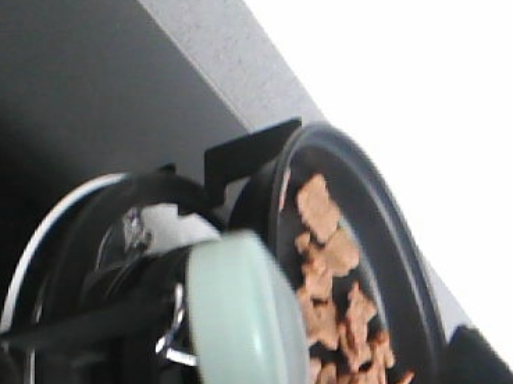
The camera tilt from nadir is 63°.
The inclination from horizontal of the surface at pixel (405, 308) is 51°.
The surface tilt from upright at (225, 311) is 31°.
